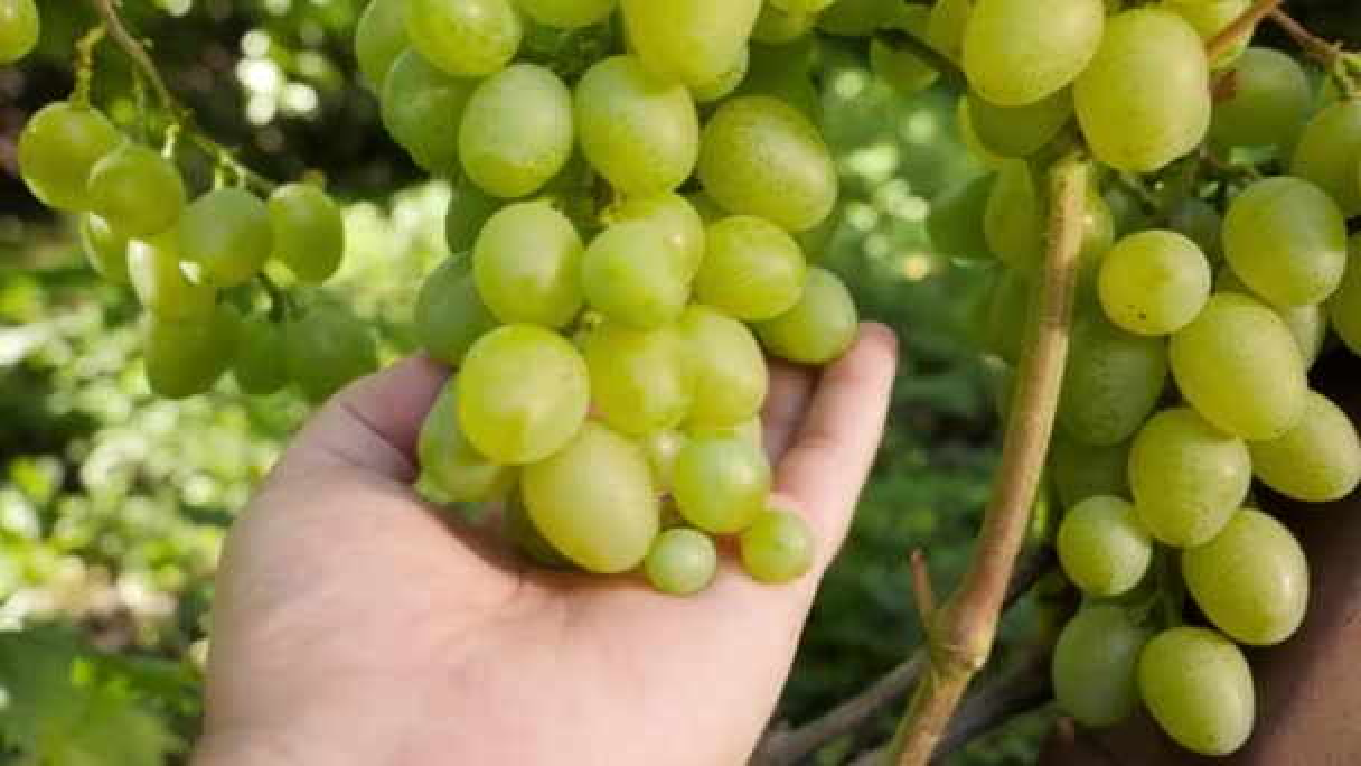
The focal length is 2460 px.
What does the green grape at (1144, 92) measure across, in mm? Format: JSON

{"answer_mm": 21}

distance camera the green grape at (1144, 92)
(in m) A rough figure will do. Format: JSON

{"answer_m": 0.38}

